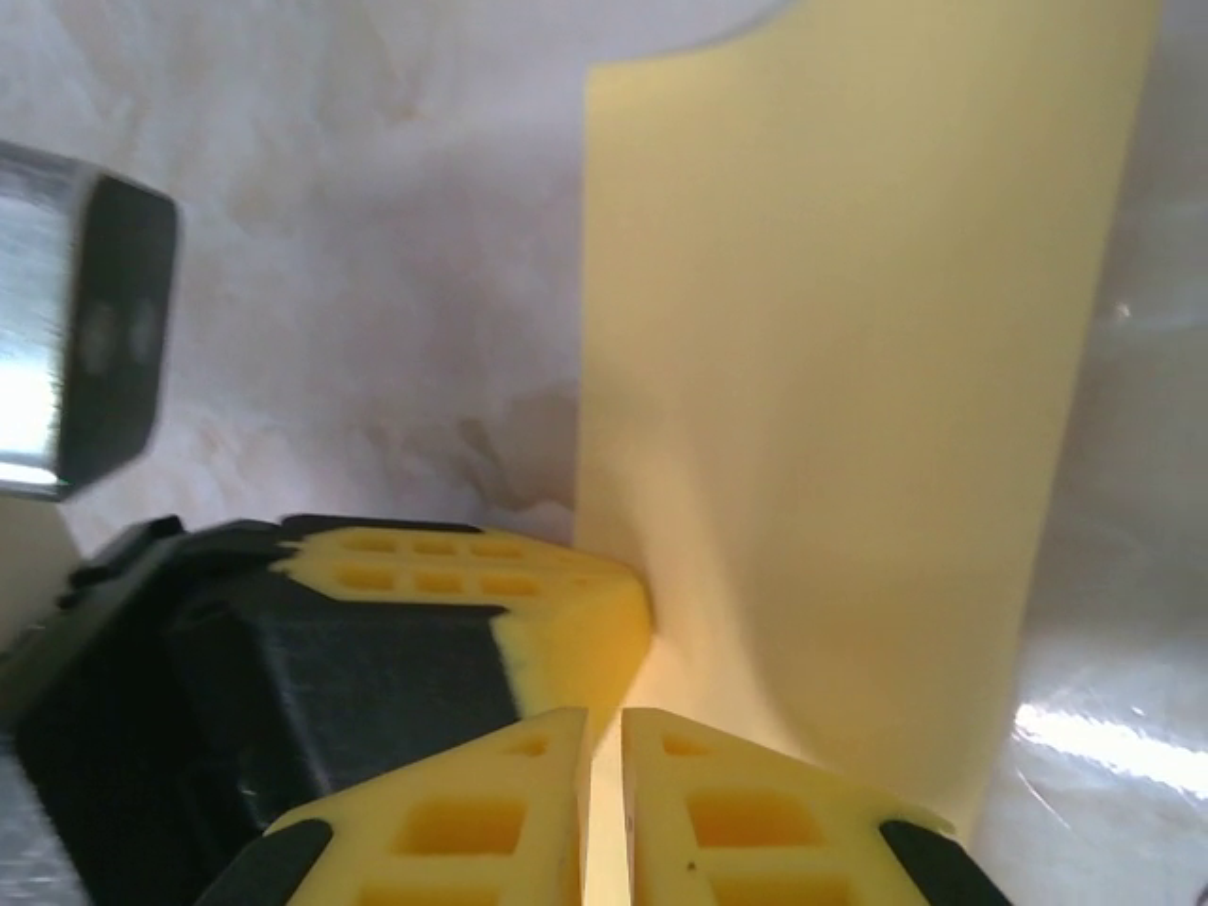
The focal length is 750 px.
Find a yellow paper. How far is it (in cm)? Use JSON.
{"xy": [850, 202], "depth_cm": 10.4}
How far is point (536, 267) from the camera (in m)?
0.141
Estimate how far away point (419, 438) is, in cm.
17.4
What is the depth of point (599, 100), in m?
0.124
